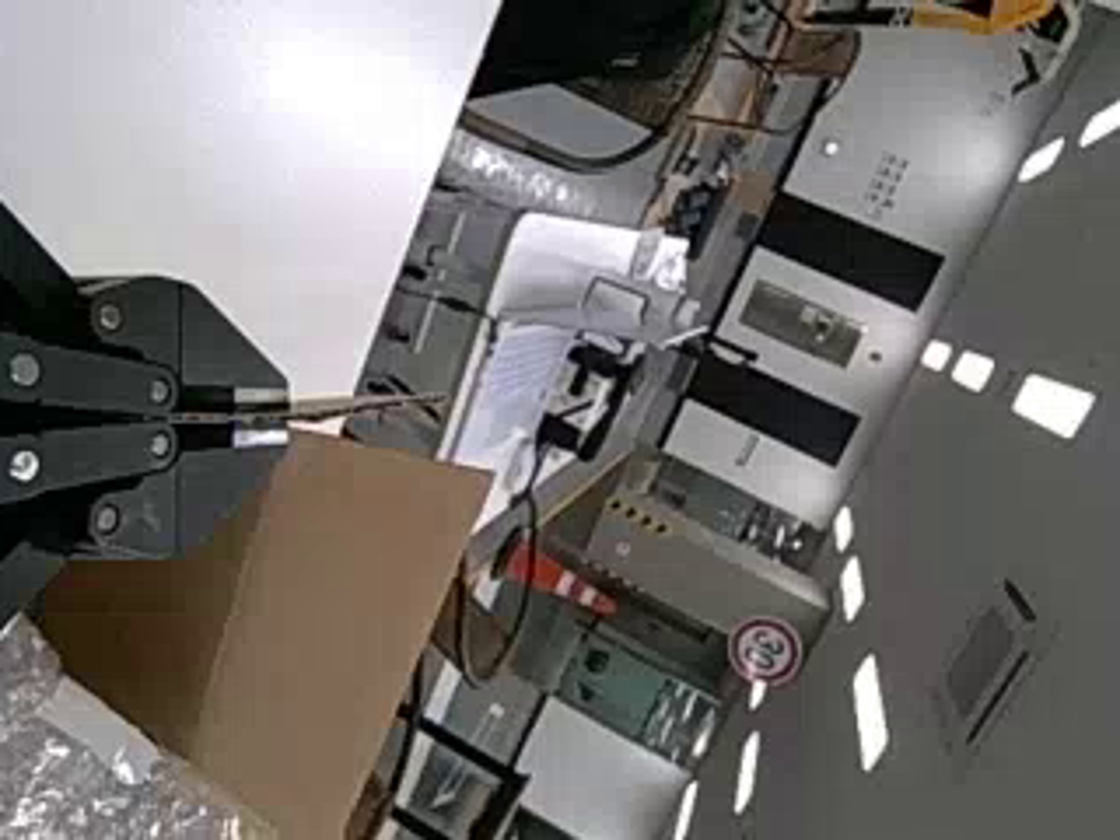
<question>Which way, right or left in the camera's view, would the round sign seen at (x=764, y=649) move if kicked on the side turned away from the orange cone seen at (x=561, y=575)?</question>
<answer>left</answer>
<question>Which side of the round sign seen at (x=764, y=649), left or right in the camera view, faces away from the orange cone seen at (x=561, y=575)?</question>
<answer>right</answer>
